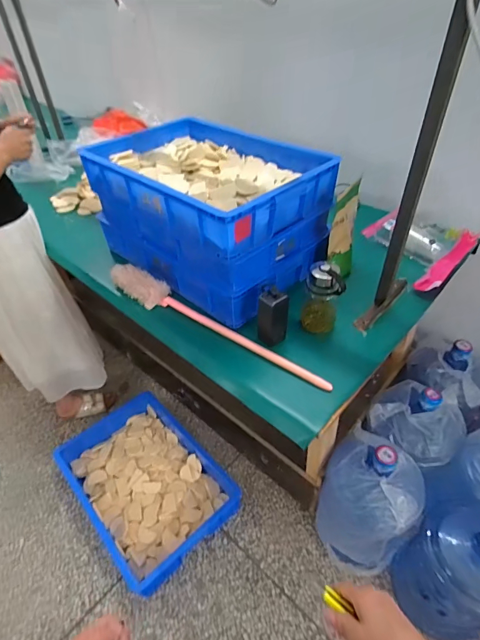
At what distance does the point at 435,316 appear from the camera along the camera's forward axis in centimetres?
143.0

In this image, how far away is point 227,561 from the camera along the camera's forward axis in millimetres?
1155

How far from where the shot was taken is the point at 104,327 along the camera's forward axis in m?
1.622

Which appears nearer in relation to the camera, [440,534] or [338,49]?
[440,534]

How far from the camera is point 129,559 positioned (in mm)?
1133

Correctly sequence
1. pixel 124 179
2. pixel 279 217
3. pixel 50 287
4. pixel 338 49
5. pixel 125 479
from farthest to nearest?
pixel 125 479
pixel 50 287
pixel 338 49
pixel 124 179
pixel 279 217

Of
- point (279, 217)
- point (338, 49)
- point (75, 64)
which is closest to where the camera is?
point (279, 217)

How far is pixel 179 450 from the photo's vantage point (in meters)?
1.374

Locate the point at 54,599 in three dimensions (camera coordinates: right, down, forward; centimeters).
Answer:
(-54.2, 81.7, 110.4)

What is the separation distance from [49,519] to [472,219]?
5.477 ft

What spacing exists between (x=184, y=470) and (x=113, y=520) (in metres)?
0.265

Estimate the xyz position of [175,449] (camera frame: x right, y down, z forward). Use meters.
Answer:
(-0.236, 0.471, 1.376)

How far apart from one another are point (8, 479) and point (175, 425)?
0.629 meters

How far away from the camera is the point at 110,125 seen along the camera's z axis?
1.661 m

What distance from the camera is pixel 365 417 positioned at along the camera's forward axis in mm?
1136

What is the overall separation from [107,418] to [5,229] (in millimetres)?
767

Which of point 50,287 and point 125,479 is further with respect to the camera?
point 125,479

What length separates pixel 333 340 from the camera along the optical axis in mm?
867

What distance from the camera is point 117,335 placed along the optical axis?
1.595 meters

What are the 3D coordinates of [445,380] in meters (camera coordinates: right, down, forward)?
(0.622, 0.183, 1.143)

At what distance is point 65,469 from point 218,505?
54.4 centimetres

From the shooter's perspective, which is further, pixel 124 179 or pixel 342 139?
pixel 342 139

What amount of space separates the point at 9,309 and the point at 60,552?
779 millimetres
